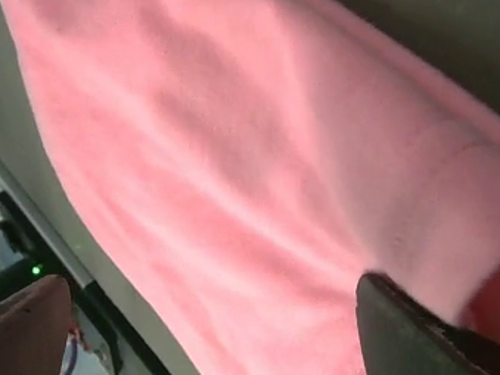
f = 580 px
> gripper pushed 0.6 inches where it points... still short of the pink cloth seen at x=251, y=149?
Yes.
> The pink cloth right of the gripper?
Yes.
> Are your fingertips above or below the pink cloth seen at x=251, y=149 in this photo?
Below.
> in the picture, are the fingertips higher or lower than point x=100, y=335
Higher.
